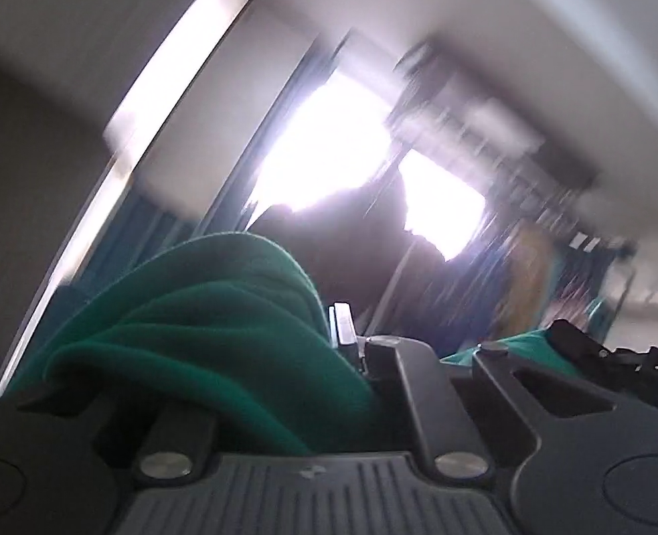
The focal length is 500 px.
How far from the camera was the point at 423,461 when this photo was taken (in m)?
0.06

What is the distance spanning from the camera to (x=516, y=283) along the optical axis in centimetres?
188.8

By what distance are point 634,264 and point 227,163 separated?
236.0cm

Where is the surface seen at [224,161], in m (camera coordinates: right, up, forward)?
(-0.542, 0.547, 2.546)

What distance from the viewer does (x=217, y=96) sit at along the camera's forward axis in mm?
2549

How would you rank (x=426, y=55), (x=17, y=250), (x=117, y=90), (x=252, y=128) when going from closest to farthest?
1. (x=117, y=90)
2. (x=17, y=250)
3. (x=426, y=55)
4. (x=252, y=128)

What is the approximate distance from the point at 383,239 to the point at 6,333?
131.3cm

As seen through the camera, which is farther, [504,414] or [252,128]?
[252,128]

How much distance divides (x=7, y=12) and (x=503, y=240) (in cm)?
184.4

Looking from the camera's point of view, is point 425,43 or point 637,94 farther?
point 425,43

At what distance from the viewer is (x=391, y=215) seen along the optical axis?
5.624 feet

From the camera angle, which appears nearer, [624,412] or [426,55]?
[624,412]

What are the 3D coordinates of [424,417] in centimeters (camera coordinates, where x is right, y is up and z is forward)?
(1.5, -2.3, 7.5)

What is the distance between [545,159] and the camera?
81.61 inches

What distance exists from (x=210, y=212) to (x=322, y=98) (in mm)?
861

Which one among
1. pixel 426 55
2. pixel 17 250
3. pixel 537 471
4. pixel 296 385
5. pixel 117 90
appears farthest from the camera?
pixel 426 55

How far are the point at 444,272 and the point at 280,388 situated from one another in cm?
205.7

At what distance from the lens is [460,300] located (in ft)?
6.12

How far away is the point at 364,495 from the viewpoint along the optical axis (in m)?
0.06

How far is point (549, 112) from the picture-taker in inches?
76.48

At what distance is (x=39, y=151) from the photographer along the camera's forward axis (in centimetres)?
143.1

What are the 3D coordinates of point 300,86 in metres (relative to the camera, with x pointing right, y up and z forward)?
(-0.155, 0.981, 2.631)

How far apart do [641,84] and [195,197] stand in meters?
2.11
